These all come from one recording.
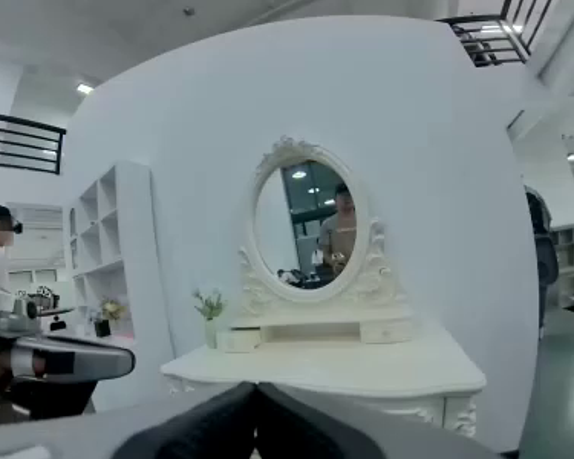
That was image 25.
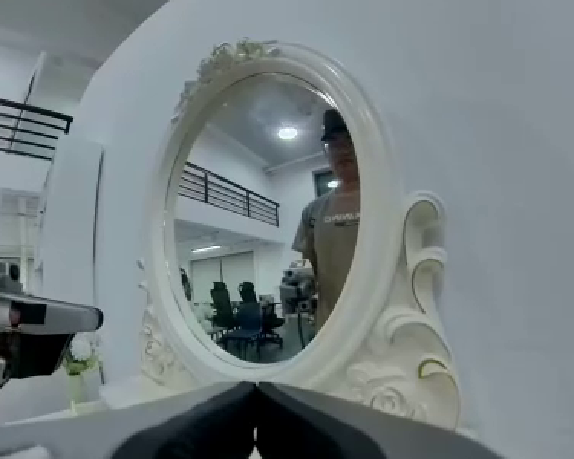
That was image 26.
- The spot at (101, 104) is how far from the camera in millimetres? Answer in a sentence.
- The spot at (101, 104) has a depth from the camera of 1262 millimeters.
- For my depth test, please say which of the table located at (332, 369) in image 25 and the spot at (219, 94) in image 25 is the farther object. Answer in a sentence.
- Measured from the camera, the farther of the table located at (332, 369) in image 25 and the spot at (219, 94) in image 25 is the spot at (219, 94) in image 25.
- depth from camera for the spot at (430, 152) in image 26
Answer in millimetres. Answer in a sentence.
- The estimated depth of the spot at (430, 152) in image 26 from the camera is 273 millimeters.
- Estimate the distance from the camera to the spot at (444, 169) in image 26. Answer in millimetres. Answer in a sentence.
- Relative to the camera, the spot at (444, 169) in image 26 sits at a depth of 262 millimeters.
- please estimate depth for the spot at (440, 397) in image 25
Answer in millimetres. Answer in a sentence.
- From the lens, the spot at (440, 397) in image 25 is about 390 millimeters away.
